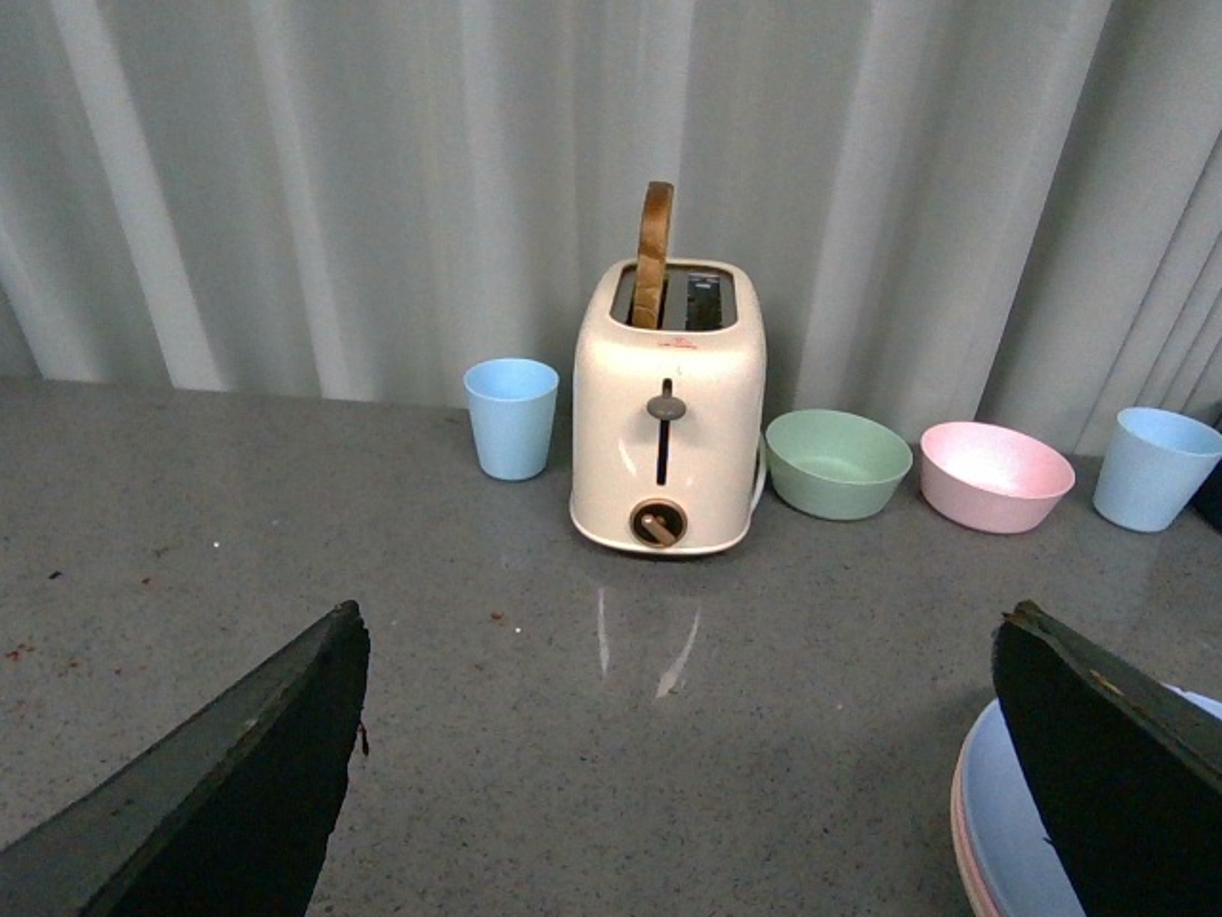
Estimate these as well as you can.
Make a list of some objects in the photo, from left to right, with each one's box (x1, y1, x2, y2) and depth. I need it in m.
1. blue cup: [464, 357, 559, 481], 0.592 m
2. cream toaster: [571, 258, 766, 556], 0.495 m
3. green bowl: [766, 409, 913, 520], 0.683 m
4. pink bowl: [920, 422, 1075, 533], 0.666 m
5. blue cup: [1094, 407, 1222, 533], 0.580 m

